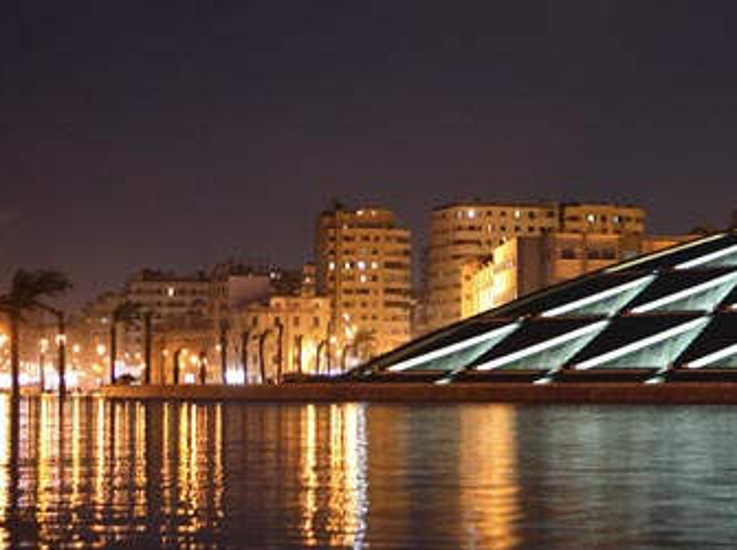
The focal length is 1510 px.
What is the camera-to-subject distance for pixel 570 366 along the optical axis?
48.2 meters

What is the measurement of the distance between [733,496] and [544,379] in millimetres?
33424

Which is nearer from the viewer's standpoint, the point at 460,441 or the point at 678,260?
the point at 460,441

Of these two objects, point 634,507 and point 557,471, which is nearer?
point 634,507

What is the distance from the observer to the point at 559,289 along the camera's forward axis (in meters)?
58.0

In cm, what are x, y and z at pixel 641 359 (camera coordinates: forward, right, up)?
(4700, 855, -265)

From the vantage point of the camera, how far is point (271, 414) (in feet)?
148

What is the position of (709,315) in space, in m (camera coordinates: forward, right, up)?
(48.08, 10.97, -1.30)

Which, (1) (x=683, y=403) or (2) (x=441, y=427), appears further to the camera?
(1) (x=683, y=403)

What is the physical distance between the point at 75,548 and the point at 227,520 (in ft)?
7.24

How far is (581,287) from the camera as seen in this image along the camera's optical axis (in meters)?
56.7

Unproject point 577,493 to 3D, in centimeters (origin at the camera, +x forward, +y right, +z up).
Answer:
(1492, 208, -218)

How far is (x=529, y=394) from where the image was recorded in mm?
47505

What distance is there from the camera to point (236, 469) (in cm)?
2010

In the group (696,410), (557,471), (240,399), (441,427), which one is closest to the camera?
(557,471)

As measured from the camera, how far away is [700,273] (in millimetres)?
52310

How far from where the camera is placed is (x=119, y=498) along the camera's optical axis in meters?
15.9

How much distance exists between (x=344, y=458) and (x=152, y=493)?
237 inches

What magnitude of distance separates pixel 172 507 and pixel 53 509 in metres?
1.11

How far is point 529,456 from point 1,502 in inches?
322

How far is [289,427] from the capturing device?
113ft

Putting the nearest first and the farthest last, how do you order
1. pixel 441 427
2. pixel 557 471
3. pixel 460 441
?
pixel 557 471 < pixel 460 441 < pixel 441 427

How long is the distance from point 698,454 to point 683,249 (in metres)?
37.1
